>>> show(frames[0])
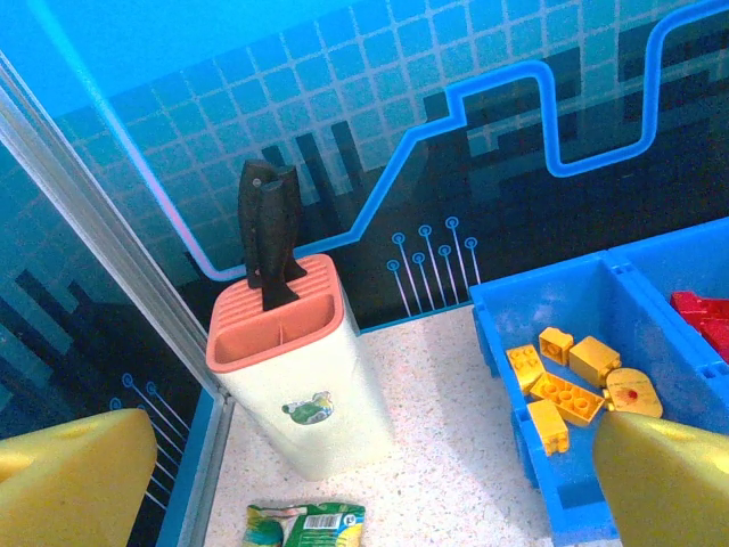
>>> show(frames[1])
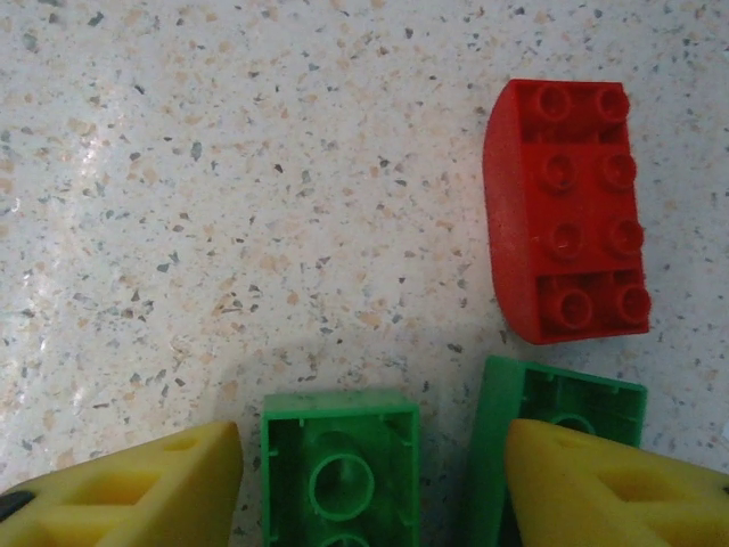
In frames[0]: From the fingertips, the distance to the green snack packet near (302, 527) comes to 40.4 centimetres.
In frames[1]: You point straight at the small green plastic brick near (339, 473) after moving 0.7 centimetres left and 0.8 centimetres down.
